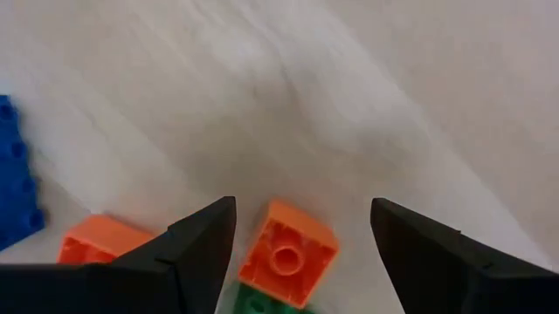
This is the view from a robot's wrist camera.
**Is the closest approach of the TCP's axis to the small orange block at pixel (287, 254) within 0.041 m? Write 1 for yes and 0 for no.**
1

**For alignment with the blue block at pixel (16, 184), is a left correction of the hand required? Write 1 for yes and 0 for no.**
1

